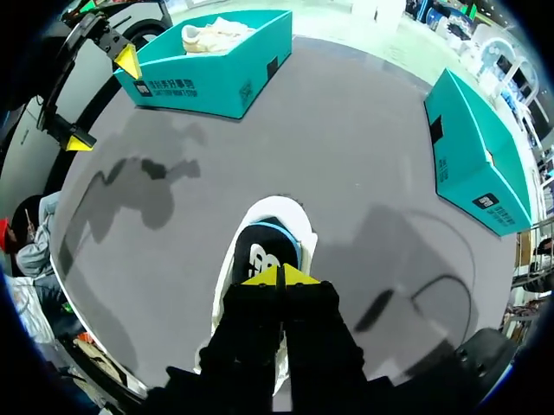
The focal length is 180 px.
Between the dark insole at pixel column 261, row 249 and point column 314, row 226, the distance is 12.0 cm.
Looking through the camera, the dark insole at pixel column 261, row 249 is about 14.4 cm away.
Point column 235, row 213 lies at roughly 25.5 cm from the camera.
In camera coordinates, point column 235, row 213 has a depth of 25.5 cm.
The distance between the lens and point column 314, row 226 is 24.8 cm.
